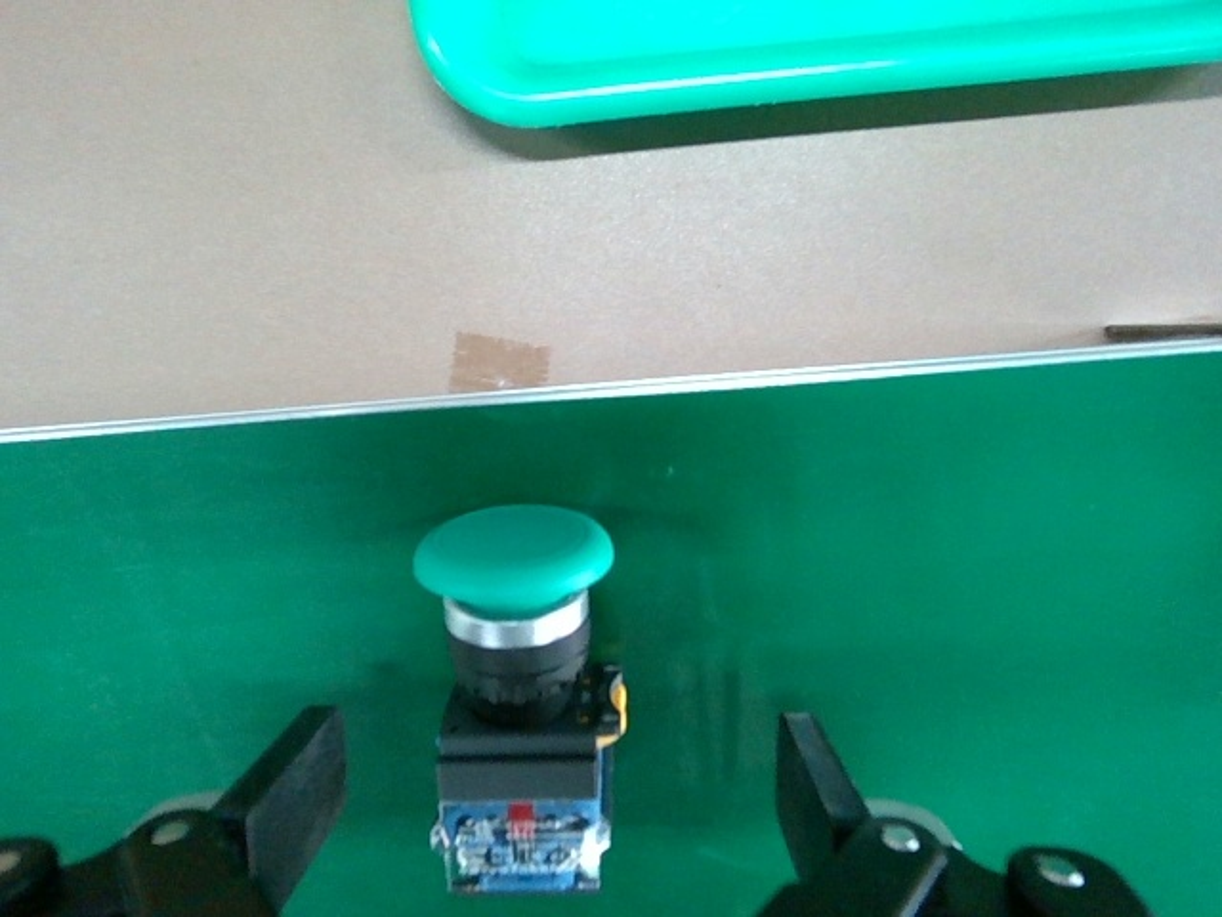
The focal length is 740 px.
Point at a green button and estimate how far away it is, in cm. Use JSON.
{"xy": [510, 562], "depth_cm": 14.5}
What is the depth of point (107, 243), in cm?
22.1
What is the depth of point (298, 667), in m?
0.168
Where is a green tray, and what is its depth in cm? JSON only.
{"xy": [524, 62], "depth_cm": 20.6}
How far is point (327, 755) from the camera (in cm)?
14.2
